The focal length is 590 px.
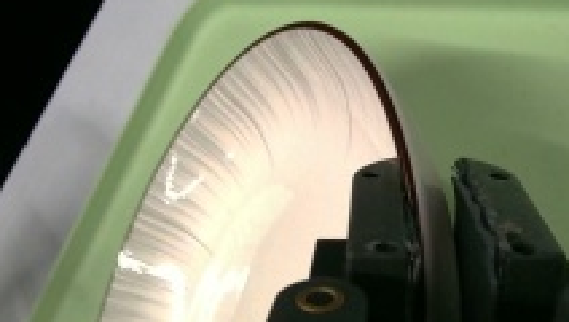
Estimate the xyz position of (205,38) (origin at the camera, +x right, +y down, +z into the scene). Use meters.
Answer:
(-0.041, -0.065, 0.320)

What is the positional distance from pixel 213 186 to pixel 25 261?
248 millimetres

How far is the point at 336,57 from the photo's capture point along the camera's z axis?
0.146 m

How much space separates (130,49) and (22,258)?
0.511 ft

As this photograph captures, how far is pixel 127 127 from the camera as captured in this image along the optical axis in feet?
1.070

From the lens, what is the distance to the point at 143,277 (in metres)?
0.227

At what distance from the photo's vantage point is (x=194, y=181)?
0.712ft

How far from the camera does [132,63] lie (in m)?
0.398

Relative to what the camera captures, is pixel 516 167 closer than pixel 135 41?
Yes

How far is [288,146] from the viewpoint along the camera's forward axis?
188mm

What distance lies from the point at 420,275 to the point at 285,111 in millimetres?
110

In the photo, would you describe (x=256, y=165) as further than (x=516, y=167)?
Yes

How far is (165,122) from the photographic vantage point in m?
0.323

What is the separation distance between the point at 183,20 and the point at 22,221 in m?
0.212

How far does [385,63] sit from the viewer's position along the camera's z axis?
19.6 cm

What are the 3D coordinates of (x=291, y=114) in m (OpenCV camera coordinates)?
(0.003, -0.014, 0.181)

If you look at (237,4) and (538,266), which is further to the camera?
(237,4)

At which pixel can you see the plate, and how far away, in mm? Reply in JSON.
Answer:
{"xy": [245, 232], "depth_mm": 208}
